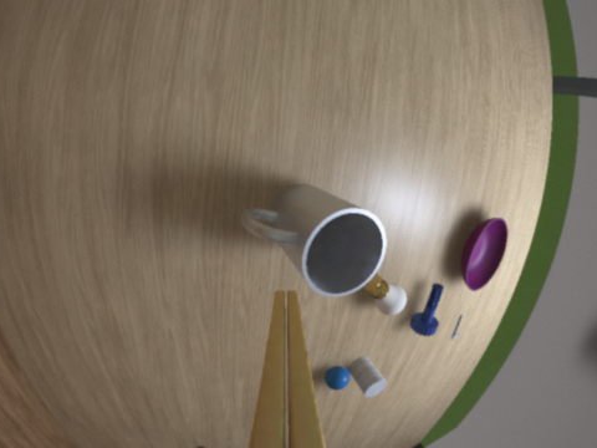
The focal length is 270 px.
side shift to align with the mug	Right by 1.9 inches.
the cylinder side relative to gripper (left/right)	Right.
forward distance from the fingertips along the gripper's pointing direction to the bulb	5.0 inches.
the ball horizontal side vs hand	Right.
L/R of the bolt w.r.t. gripper	Right.
the point at column 261, row 365 separation from fingertips	10.4 inches.
approach-axis distance from the gripper tips to the cylinder	3.1 inches.
